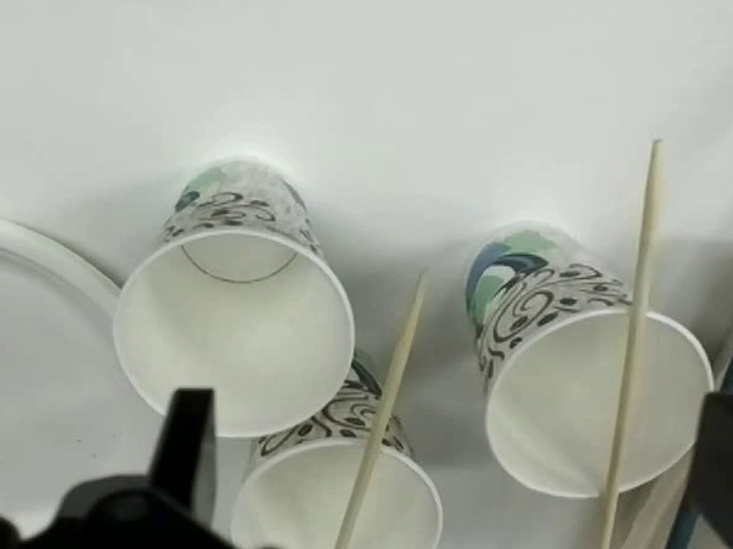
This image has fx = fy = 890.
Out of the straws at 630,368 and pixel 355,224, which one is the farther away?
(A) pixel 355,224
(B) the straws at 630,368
A

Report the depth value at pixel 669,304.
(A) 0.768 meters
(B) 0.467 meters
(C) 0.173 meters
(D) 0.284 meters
B

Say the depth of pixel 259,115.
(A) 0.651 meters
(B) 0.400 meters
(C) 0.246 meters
B

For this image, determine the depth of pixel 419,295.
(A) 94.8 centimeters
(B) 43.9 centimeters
B

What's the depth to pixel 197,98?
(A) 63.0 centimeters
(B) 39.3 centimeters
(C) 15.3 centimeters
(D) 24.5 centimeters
B

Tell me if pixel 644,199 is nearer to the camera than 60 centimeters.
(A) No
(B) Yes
B

